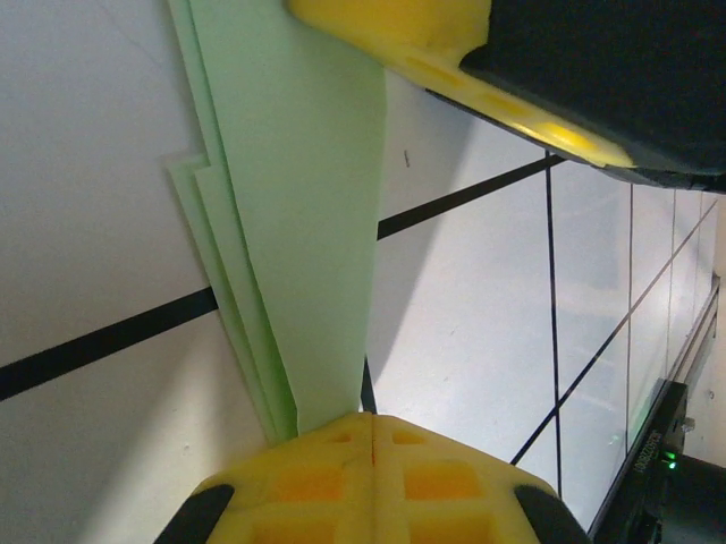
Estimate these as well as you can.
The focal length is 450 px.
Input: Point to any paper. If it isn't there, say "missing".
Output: (301, 228)
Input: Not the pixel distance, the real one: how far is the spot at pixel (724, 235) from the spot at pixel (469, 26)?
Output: About 0.578 meters apart.
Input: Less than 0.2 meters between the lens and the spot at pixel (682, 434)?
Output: nope
